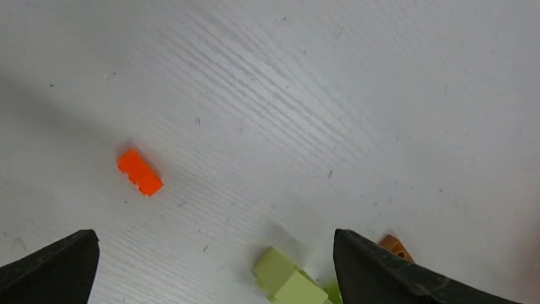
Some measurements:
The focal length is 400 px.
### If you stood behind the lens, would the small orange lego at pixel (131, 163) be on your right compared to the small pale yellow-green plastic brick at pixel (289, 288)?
no

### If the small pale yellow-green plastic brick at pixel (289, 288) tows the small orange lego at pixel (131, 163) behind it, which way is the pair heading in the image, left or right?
right

